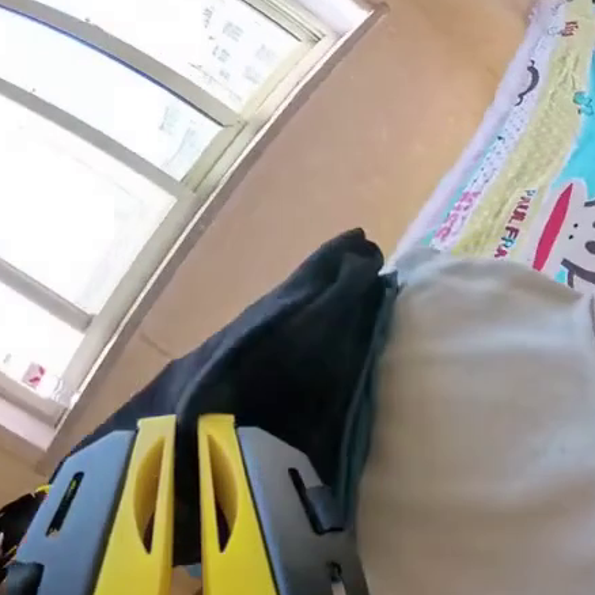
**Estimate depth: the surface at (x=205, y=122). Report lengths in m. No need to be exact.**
About 1.27 m.

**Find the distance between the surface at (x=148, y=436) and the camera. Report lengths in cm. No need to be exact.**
Approximately 9 cm.

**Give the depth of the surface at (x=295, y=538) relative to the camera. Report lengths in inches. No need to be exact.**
That's 3 in.

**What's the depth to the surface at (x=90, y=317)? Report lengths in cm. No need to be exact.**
Roughly 113 cm.

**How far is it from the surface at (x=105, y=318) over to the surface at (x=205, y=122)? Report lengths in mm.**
My estimate is 751 mm.

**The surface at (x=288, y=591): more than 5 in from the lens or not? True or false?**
False

